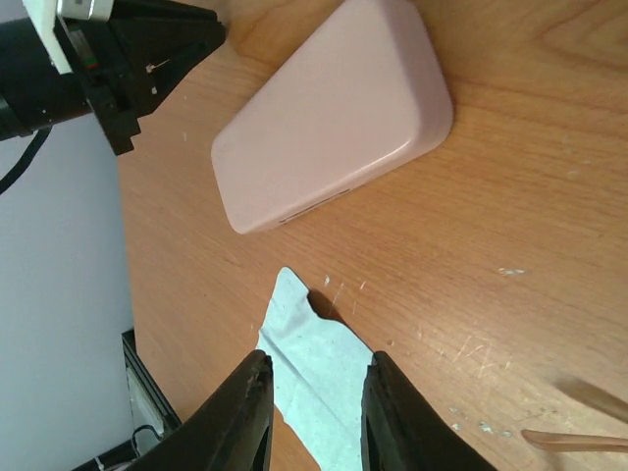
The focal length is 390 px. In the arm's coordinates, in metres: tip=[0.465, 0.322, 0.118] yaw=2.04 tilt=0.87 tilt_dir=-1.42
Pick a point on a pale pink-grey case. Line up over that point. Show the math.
Pale pink-grey case: at (356, 105)
Where the gripper would land: (501, 271)
Gap right in the image ≈ -0.052 m
Gap up in the image ≈ 0.068 m
Image right, in the arm's axes = (cos(yaw), sin(yaw)) = (cos(2.04), sin(2.04)) = (-0.452, 0.892)
Image up, in the arm's axes = (-sin(yaw), cos(yaw)) = (-0.892, -0.452)
Move = gap right × image right + gap up × image up = -0.052 × (-0.452, 0.892) + 0.068 × (-0.892, -0.452) = (-0.037, -0.077) m
Goal = tip + move = (0.465, 0.322) + (-0.037, -0.077) = (0.428, 0.245) m
Distance to move = √((-0.037)² + (-0.077)²) = 0.085 m
Already lined up (within 0.02 m)? 0.085 ≥ 0.02, so no
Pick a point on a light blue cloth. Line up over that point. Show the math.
Light blue cloth: at (321, 360)
Where the gripper would land: (501, 271)
Gap right in the image ≈ -0.114 m
Gap up in the image ≈ -0.095 m
Image right, in the arm's axes = (cos(yaw), sin(yaw)) = (cos(2.04), sin(2.04)) = (-0.452, 0.892)
Image up, in the arm's axes = (-sin(yaw), cos(yaw)) = (-0.892, -0.452)
Move = gap right × image right + gap up × image up = -0.114 × (-0.452, 0.892) + (-0.095) × (-0.892, -0.452) = (0.136, -0.059) m
Goal = tip + move = (0.465, 0.322) + (0.136, -0.059) = (0.601, 0.263) m
Distance to move = √(0.136² + (-0.059)²) = 0.148 m
Already lined up (within 0.02 m)? 0.148 ≥ 0.02, so no
